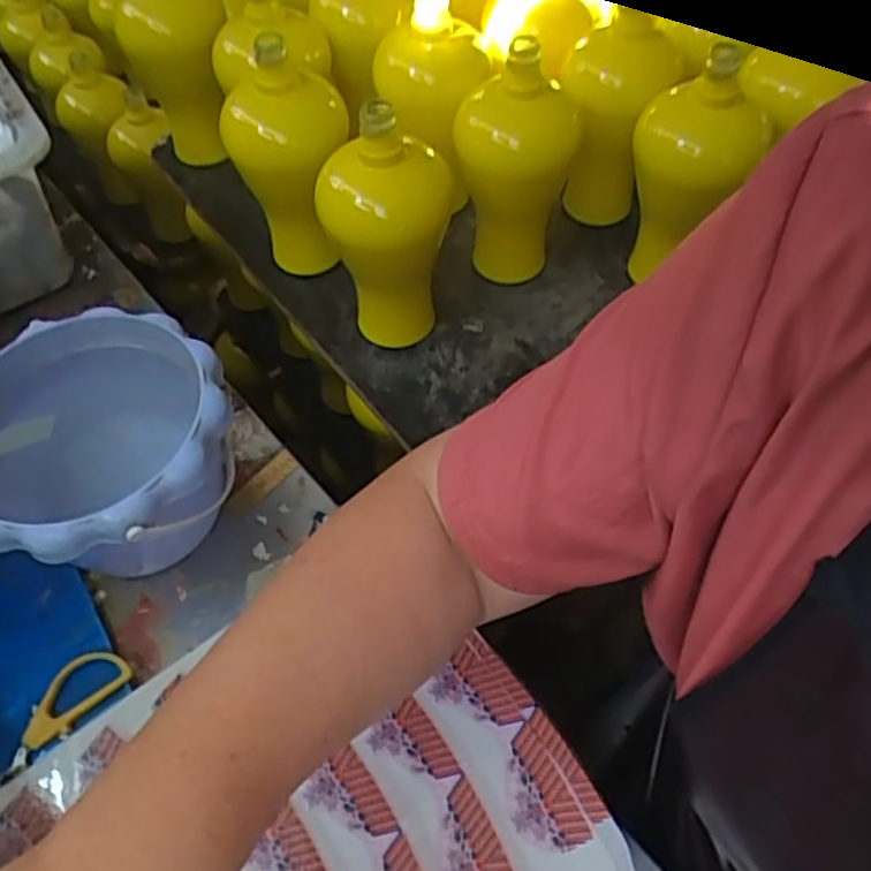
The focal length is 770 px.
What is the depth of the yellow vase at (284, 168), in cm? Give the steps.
Endpoints: (253, 60), (339, 257)
Actual span ≈ 18.6 cm
Span in the image = √((339 − 253)² + (257 − 60)²) = 215 px
Depth = focal length × actual span / span in the image = 770 × 18.6 / 215 = 66.6 cm
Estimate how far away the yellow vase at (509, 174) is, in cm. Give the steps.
Endpoints: (539, 44), (476, 270)
Actual span ≈ 20.1 cm
Span in the image = √((539 − 476)² + (270 − 44)²) = 235 px
Depth = focal length × actual span / span in the image = 770 × 20.1 / 235 = 65.9 cm
